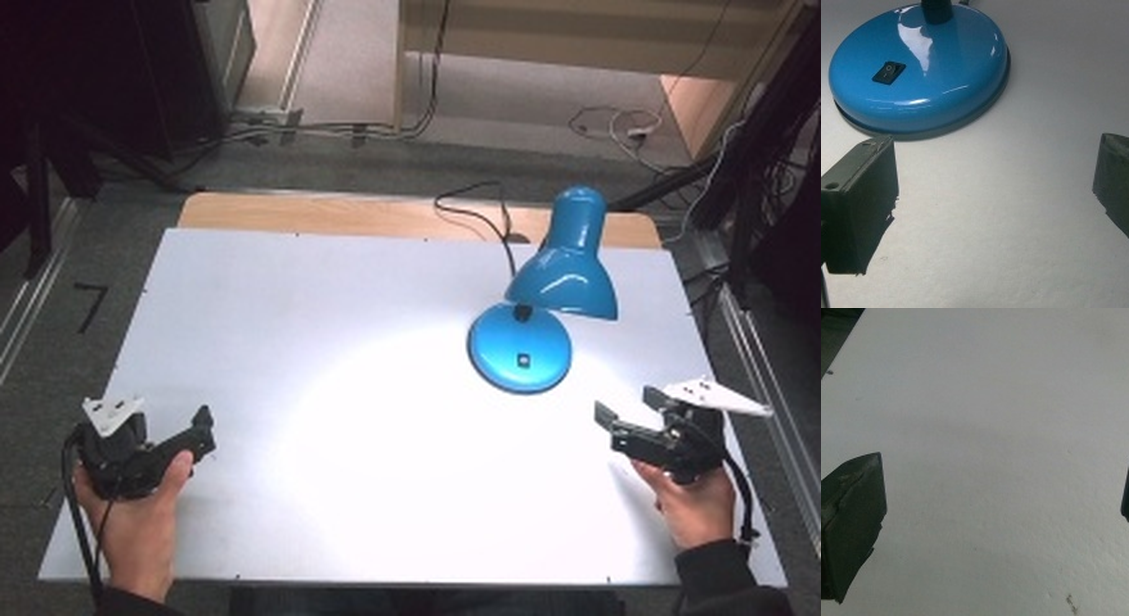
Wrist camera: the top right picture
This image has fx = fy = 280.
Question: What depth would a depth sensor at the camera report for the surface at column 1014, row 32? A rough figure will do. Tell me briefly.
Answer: Depth: 250 mm.

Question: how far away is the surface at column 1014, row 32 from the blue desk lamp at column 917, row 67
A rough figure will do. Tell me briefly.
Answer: Roughly 105 mm.

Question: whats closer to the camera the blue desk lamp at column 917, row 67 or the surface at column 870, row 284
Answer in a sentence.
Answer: The surface at column 870, row 284 is nearer the lens.

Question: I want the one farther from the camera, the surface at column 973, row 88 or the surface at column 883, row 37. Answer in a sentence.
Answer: The surface at column 883, row 37 is deeper.

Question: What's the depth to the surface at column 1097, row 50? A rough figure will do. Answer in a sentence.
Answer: That's 226 mm.

